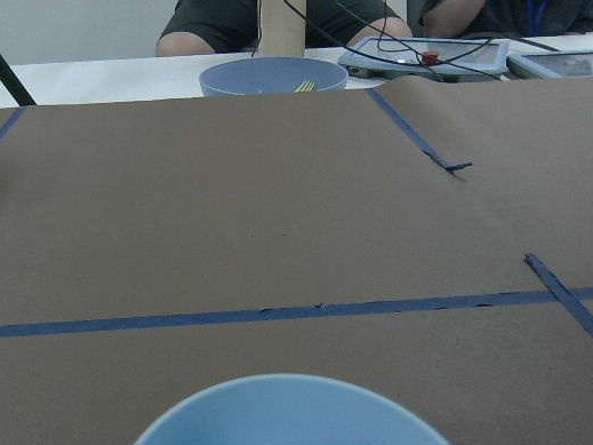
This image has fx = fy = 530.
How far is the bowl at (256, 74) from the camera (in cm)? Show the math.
Real span ≈ 19.8 cm
Edge pixels: (199, 78), (345, 71)
Span in the image = √((345 - 199)² + (78 - 71)²) = 146 px
Depth = focal length × real span / span in the image = 530 × 19.8 / 146 = 71.9 cm
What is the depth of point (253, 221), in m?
0.375
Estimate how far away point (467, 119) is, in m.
0.521
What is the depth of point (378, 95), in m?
0.591
